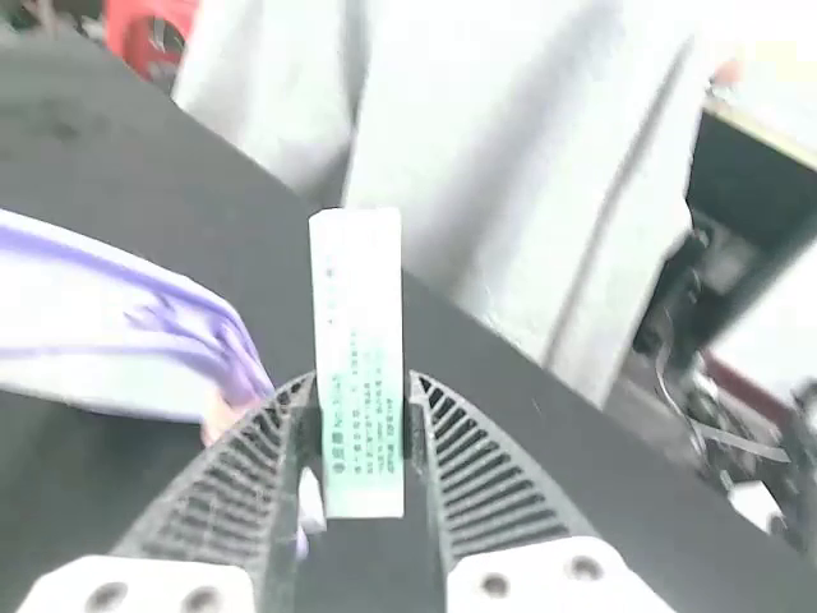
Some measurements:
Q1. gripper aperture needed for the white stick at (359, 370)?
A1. Best guess: 1.9 cm.

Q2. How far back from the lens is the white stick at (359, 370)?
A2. The white stick at (359, 370) sits about 12.5 cm away.

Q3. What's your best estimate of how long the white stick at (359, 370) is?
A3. It's 6.8 cm long.

